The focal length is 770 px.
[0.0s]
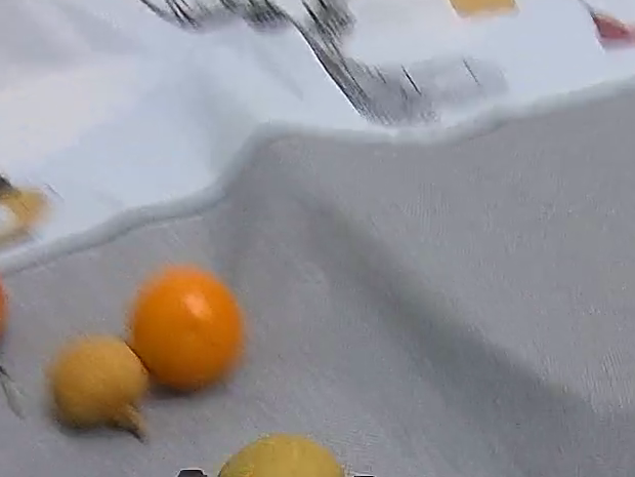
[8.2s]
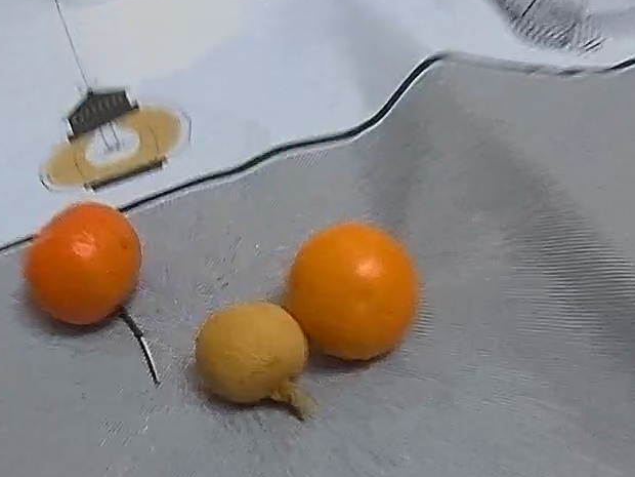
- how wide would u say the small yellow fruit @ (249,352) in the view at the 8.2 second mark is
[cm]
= 3.2
